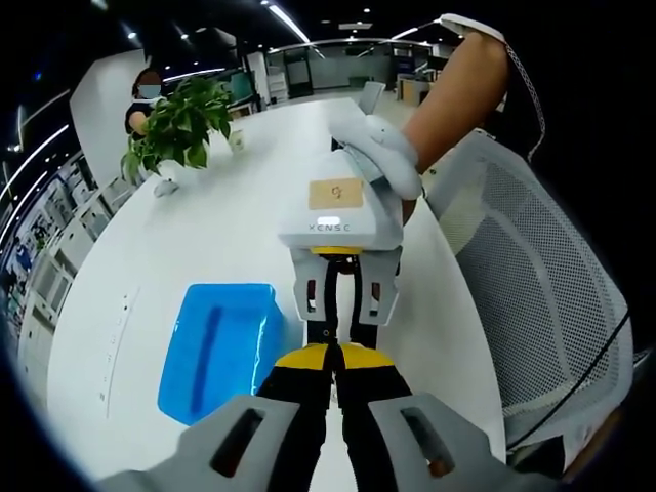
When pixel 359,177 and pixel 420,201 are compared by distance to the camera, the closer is pixel 359,177.
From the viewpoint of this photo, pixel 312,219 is 10 cm away.
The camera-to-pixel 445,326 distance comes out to 21 cm.
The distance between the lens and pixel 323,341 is 16 cm.
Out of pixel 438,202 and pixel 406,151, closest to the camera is pixel 406,151.
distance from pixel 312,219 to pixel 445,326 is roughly 21 cm
